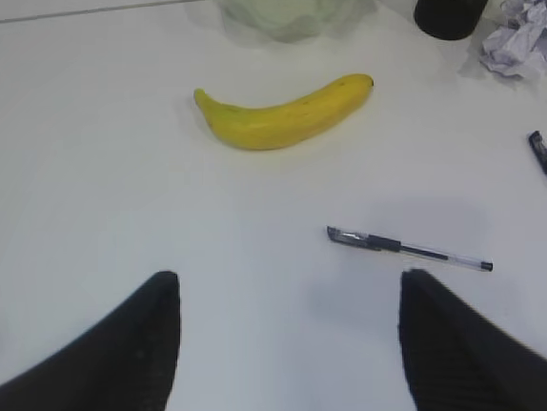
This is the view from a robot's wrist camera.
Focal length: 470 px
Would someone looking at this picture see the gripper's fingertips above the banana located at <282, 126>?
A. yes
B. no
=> B
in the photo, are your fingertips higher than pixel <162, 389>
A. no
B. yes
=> B
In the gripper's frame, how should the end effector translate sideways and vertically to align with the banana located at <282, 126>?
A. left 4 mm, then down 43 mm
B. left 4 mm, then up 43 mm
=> A
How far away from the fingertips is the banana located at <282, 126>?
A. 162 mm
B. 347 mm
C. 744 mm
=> B
